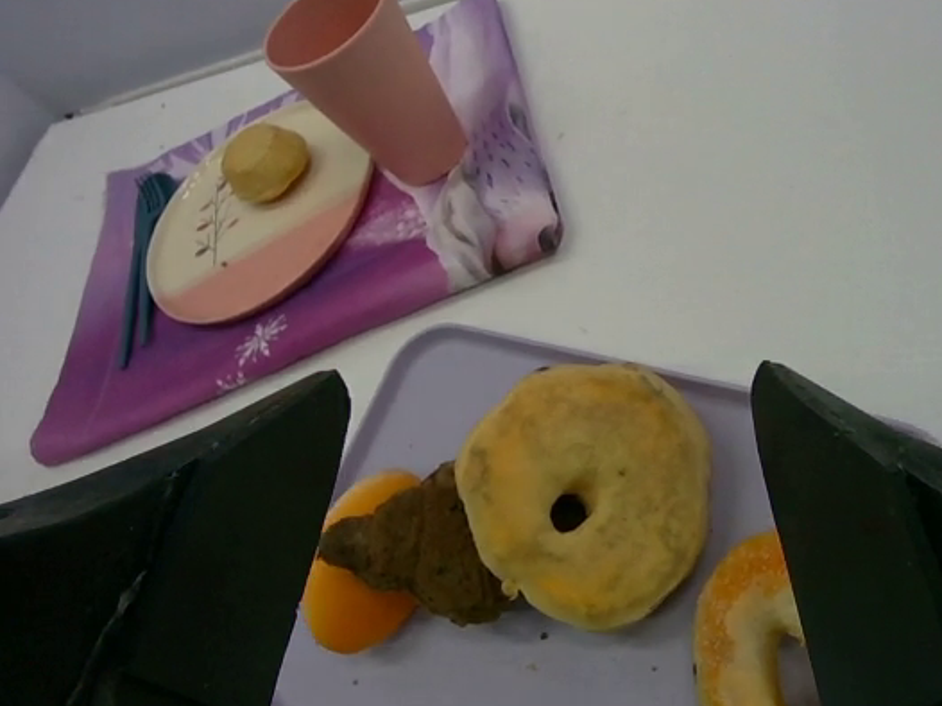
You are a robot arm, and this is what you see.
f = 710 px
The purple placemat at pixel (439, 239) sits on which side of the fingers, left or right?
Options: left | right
left
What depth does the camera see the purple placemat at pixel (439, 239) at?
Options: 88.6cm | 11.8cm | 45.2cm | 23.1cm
45.2cm
